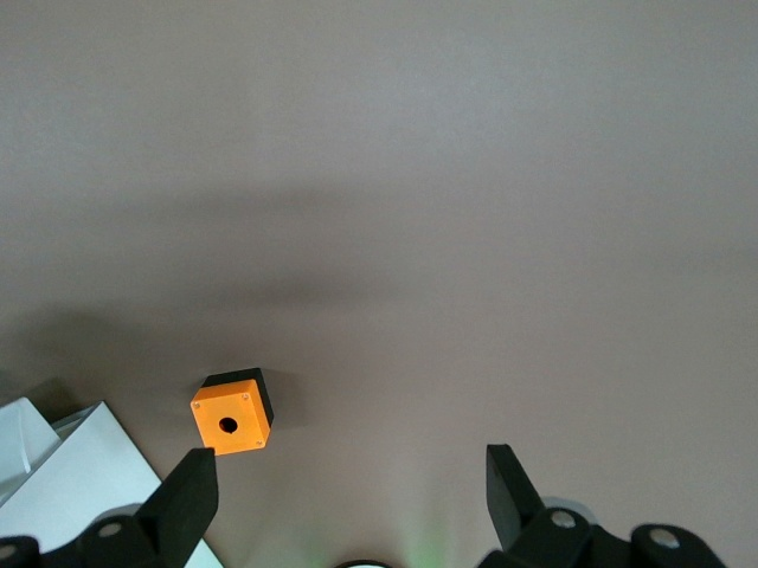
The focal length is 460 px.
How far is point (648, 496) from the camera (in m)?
0.68
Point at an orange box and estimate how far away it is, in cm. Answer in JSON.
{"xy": [232, 411], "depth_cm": 54.1}
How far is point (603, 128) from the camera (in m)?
0.52
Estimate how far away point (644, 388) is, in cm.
62.5
